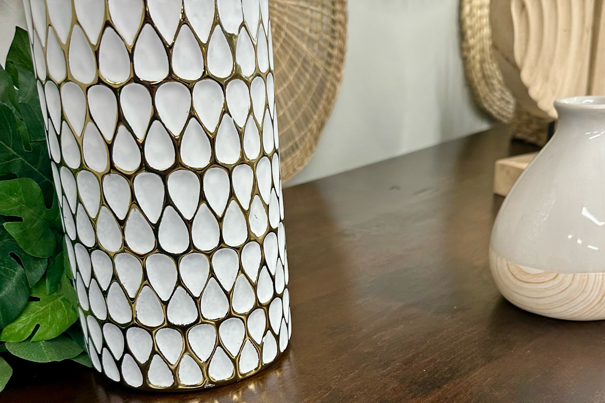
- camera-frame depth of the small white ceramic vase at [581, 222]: 0.587 metres
